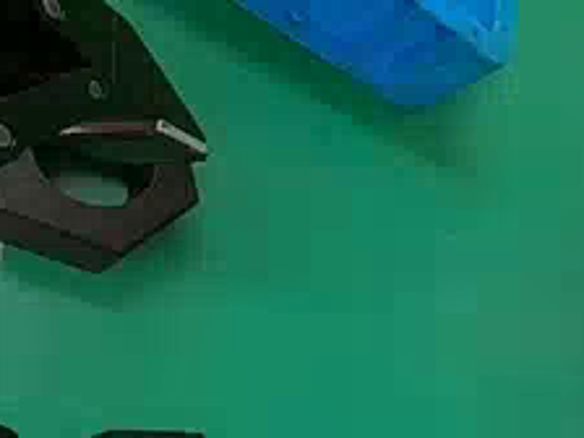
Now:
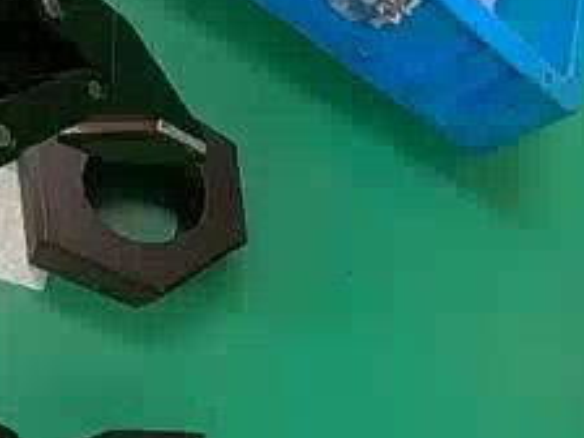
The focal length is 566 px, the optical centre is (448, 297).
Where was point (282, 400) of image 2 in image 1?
[247, 355]
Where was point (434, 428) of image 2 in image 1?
[394, 374]
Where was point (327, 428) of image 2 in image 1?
[292, 379]
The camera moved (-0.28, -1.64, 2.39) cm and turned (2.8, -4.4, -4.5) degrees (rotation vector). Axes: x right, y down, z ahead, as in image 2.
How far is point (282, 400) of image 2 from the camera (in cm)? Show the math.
Match in image 1: (247, 355)
Lens distortion: small
Corrected for the turn = (247, 355) rotated by (-2.8, 4.4, 4.5) degrees = (289, 367)
Shift in y = 367 - 400 = -33 px
Pixels from centre = 367 - 297 = 70 px
Depth = (focal length * move down - pixels from centre * move ahead) / shift = (566 * (-1.64) - 70 * 2.39) / (-33) = (-928.24 - 167.3) / (-33) = -1095.54 / (-33) = 33.2 cm
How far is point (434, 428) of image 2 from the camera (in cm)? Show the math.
Match in image 1: (394, 374)
Lens distortion: small
Corrected for the turn = (394, 374) rotated by (-2.8, 4.4, 4.5) degrees = (430, 399)
Shift in y = 399 - 428 = -29 px
Pixels from centre = 399 - 297 = 102 px
Depth = (focal length * move down - pixels from centre * move ahead) / shift = (566 * (-1.64) - 102 * 2.39) / (-29) = (-928.24 - 243.78) / (-29) = -1172.02 / (-29) = 40.4 cm
